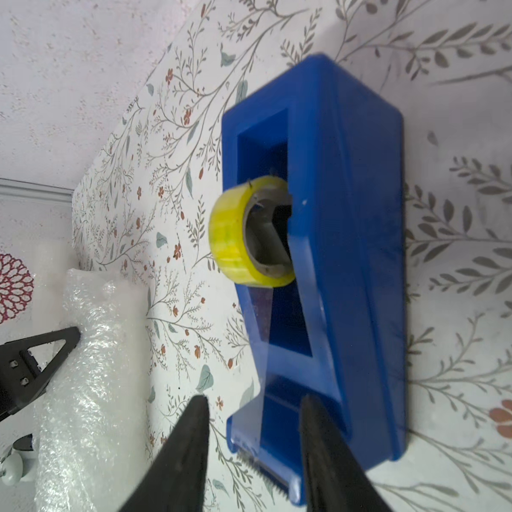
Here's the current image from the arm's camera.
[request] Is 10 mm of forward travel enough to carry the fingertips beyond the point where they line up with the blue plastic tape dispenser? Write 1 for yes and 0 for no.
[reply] 0
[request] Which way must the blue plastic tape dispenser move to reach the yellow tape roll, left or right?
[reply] left
